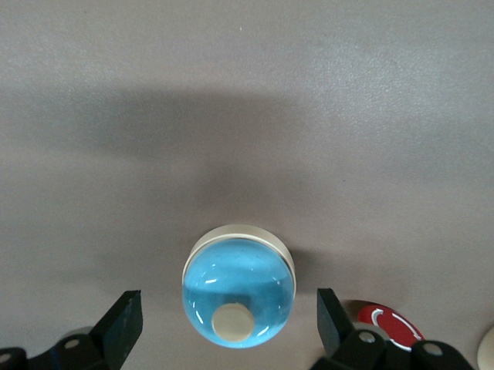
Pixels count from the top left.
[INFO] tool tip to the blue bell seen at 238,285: 1.1 inches.
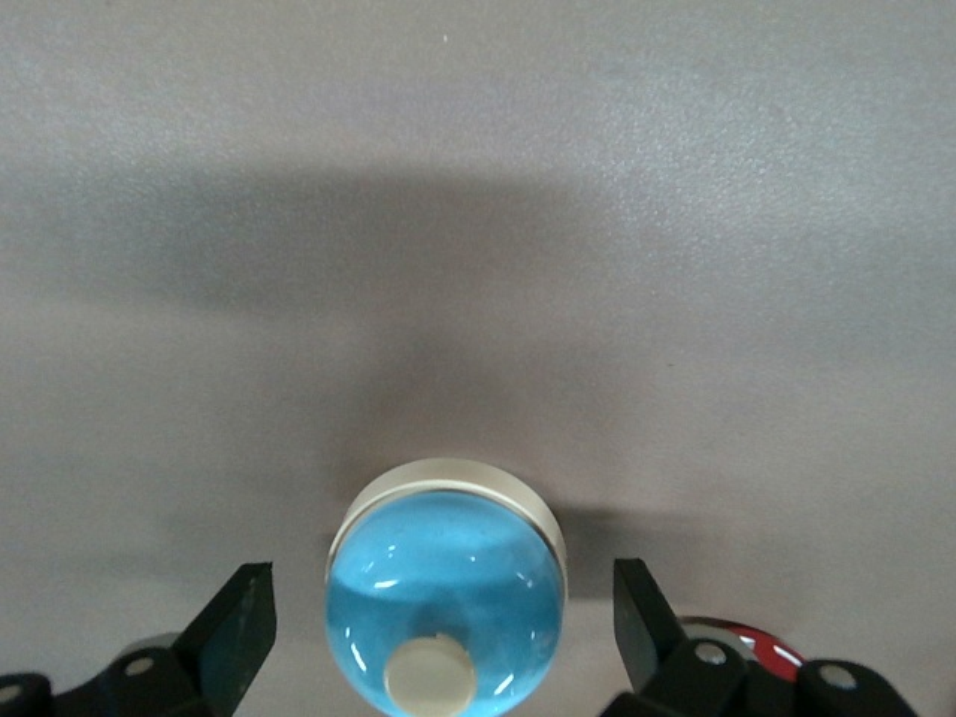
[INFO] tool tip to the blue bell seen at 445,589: 1.6 inches.
